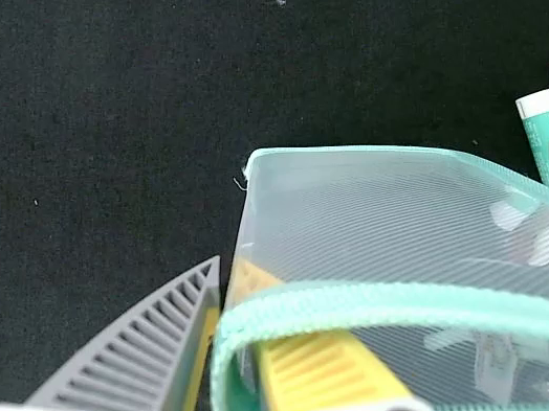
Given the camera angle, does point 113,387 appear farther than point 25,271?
No

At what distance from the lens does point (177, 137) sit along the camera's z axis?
280 mm

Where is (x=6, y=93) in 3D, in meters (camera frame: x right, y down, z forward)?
(-0.159, -0.066, 0.275)

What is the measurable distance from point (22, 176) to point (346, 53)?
0.21m

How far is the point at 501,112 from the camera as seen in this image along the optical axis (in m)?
0.29

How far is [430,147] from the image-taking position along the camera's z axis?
0.29 meters

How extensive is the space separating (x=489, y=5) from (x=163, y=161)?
21.8cm

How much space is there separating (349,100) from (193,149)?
0.10 meters

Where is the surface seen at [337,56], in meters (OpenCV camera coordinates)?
(0.038, -0.090, 0.288)

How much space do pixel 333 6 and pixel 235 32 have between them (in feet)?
0.20

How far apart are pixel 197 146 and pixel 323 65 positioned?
9.0cm

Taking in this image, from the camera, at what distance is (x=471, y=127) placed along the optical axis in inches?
11.54

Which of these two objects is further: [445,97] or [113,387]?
[445,97]

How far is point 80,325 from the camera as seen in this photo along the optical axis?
10.83 inches

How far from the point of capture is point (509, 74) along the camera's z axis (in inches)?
11.59

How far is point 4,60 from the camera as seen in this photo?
0.28 m

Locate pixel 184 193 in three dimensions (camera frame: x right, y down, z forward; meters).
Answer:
(-0.053, -0.007, 0.280)

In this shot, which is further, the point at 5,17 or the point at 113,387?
the point at 5,17

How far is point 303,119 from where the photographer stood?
28.6cm

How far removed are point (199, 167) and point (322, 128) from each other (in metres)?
0.08

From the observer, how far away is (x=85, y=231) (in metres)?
0.28
